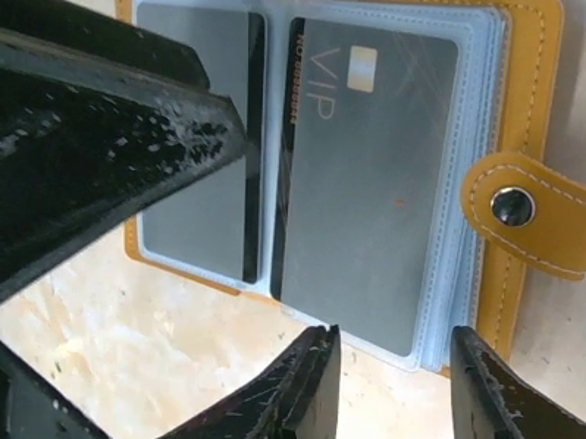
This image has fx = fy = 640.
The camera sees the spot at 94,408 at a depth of 0.31 m.
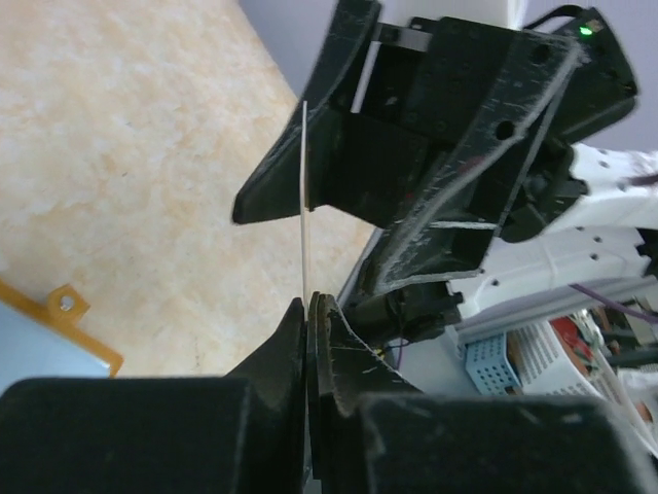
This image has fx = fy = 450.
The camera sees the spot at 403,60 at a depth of 0.22 m.
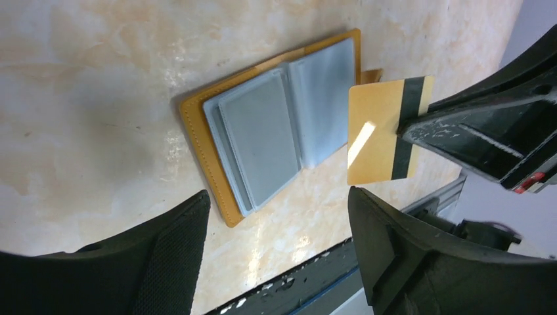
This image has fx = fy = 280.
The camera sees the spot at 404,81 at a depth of 0.18 m.
